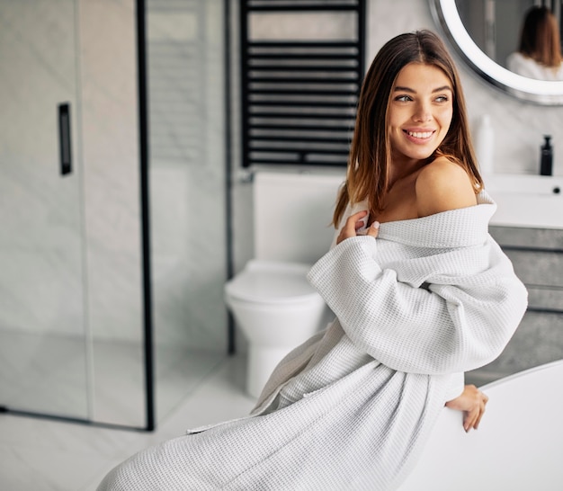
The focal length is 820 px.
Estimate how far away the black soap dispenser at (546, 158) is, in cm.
346.9
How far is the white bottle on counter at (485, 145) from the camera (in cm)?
351.4
